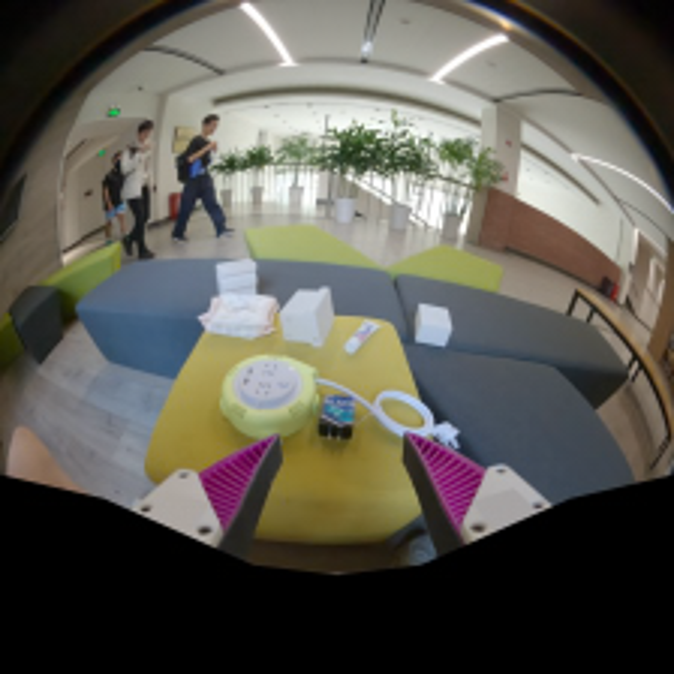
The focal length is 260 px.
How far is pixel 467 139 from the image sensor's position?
2.85m

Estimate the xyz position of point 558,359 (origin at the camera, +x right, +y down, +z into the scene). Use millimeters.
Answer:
(689, 73, 595)

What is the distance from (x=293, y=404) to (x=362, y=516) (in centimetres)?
18.6

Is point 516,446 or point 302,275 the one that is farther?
point 302,275

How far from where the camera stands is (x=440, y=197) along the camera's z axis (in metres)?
4.18

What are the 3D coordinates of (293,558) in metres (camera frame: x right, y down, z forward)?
(-0.104, 0.522, 0.440)

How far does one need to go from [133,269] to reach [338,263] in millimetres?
964

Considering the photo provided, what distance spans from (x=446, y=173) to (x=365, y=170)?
1376 mm

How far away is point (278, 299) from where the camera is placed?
0.73 meters

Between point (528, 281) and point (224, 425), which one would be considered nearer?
point (224, 425)

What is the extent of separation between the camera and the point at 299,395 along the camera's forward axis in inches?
13.44

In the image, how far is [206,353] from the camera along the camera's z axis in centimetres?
45.7

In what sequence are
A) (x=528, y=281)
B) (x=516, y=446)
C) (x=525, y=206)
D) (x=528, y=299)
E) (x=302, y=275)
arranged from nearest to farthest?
(x=516, y=446) < (x=302, y=275) < (x=528, y=299) < (x=528, y=281) < (x=525, y=206)

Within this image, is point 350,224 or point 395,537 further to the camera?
point 350,224

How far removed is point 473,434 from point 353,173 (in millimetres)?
4045

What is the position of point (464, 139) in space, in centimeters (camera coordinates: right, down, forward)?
(201.2, -310.1, 286.5)

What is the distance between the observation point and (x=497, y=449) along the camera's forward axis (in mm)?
362

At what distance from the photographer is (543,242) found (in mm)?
3766

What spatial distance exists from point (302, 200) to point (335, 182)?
3.832 feet

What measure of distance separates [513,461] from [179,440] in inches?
20.92

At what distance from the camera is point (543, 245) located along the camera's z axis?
3.80 metres

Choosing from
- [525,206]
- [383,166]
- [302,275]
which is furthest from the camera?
[525,206]

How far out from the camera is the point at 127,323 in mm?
691
